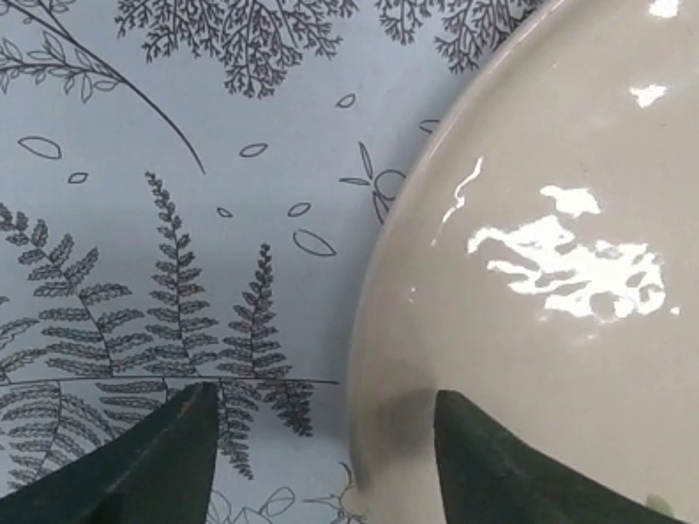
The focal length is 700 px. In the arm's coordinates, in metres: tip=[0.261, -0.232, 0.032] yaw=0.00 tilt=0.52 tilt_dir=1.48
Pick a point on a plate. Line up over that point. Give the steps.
Plate: pixel (645, 246)
Where the gripper would land: (321, 376)
Error right in the image ≈ 0.071 m
Error up in the image ≈ 0.032 m
Image right, in the arm's axes = (cos(yaw), sin(yaw)) = (cos(0.00), sin(0.00)) = (1.000, 0.000)
Image up, in the arm's axes = (-sin(yaw), cos(yaw)) = (0.000, 1.000)
Move = error right * image right + error up * image up = 0.071 * (1.000, 0.000) + 0.032 * (0.000, 1.000) = (0.071, 0.032) m
Goal = tip + move = (0.261, -0.232) + (0.071, 0.032) = (0.332, -0.200) m
Distance to move = sqrt(0.071^2 + 0.032^2) = 0.078 m
Lined up before moving (within 0.02 m)? 0.078 >= 0.02, so no
